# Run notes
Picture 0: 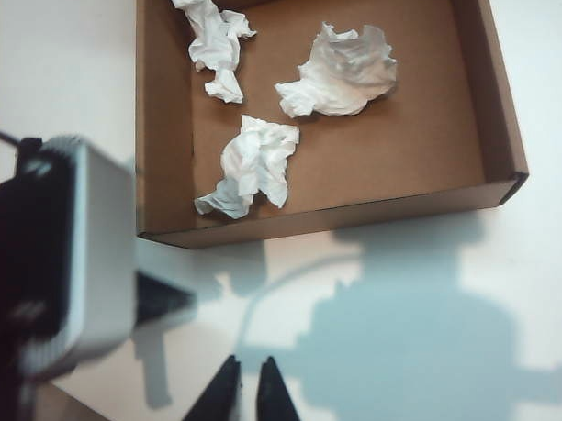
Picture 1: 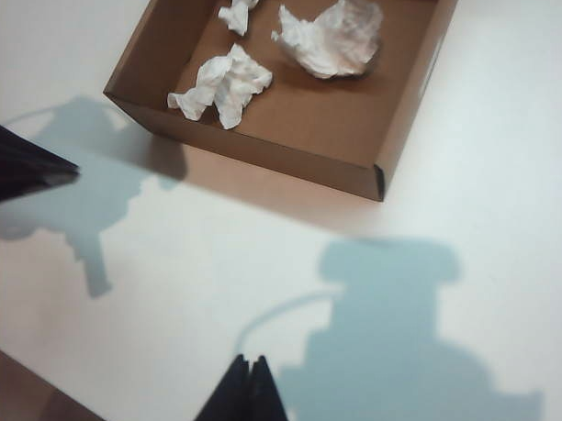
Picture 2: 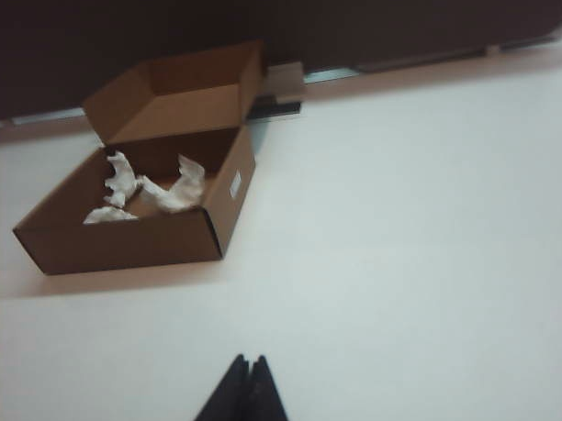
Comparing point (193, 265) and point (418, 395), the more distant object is point (193, 265).
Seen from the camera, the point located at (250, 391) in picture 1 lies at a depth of 8.7 centimetres.
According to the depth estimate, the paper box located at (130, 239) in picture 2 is 39.0 centimetres from the camera.
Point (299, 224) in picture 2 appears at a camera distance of 42.1 centimetres.
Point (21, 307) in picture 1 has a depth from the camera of 34.2 centimetres.
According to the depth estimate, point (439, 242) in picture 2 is 35.5 centimetres from the camera.
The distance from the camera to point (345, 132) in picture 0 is 27.6 centimetres.
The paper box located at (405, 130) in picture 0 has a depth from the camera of 26.4 centimetres.
